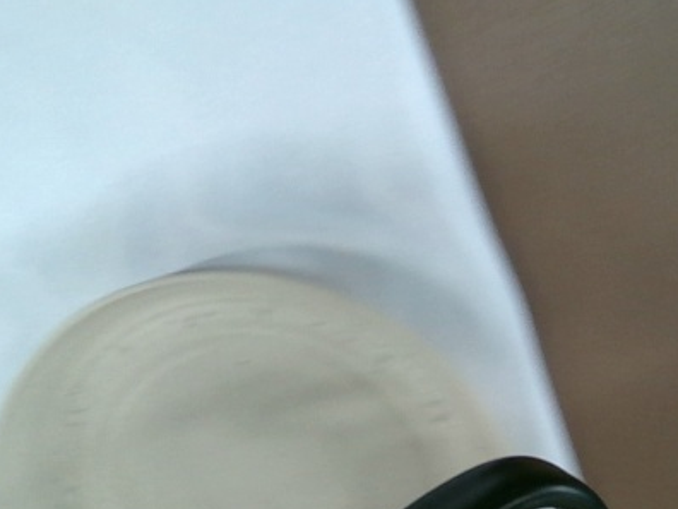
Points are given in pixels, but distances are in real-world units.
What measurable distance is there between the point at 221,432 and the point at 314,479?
0.05 m

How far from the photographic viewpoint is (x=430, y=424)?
0.889ft

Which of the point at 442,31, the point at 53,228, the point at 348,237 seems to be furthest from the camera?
the point at 53,228

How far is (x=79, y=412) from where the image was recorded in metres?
0.30

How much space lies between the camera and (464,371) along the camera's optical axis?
0.881 feet

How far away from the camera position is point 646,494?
269 millimetres

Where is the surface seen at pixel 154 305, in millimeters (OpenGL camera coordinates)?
(-76, -22, -282)

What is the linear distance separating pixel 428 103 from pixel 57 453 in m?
0.22

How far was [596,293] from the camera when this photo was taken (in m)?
0.26

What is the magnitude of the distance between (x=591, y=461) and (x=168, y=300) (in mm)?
192

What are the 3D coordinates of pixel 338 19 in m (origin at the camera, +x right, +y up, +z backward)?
(0.000, 0.085, -0.251)

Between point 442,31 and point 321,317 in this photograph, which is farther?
point 321,317

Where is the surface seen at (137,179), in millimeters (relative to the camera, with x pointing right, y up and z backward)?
(-80, 30, -278)

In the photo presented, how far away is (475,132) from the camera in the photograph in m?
0.25

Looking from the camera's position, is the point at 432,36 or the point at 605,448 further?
the point at 605,448

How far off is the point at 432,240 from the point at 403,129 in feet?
0.14

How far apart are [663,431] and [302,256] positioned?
16.8 cm

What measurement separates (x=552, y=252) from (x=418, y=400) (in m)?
0.08

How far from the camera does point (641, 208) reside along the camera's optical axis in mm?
246

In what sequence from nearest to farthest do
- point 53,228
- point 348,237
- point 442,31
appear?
point 442,31, point 348,237, point 53,228

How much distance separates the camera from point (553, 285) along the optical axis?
0.26m

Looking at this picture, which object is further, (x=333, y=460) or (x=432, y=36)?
(x=333, y=460)

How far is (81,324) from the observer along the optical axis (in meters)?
0.29
